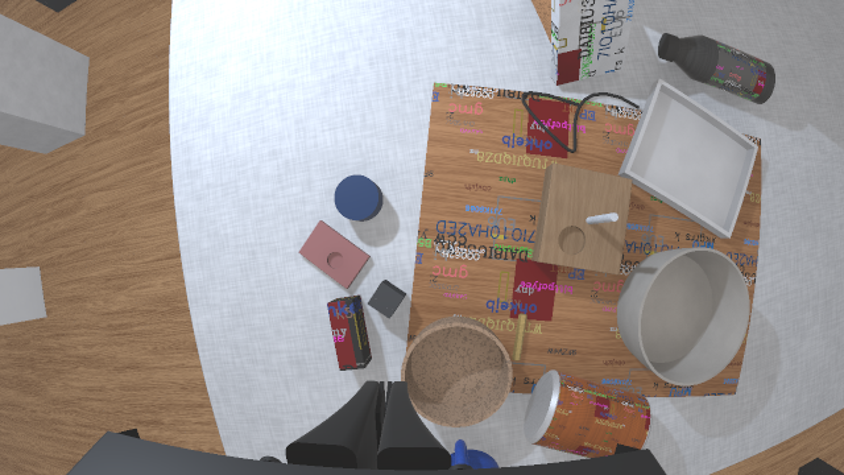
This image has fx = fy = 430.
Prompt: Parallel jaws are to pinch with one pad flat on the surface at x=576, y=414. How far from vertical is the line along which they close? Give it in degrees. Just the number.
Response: 19

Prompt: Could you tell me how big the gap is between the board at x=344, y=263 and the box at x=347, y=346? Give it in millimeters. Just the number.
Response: 8

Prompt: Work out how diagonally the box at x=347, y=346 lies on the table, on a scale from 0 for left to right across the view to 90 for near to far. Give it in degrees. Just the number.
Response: 81

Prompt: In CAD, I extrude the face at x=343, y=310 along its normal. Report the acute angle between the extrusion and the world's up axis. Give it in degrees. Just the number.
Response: 0

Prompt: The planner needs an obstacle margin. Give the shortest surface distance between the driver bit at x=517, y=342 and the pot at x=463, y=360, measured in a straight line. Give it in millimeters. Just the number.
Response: 7

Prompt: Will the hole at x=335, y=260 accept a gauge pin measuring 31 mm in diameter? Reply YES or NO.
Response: NO.

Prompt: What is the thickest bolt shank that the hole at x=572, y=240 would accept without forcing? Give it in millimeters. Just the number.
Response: 27

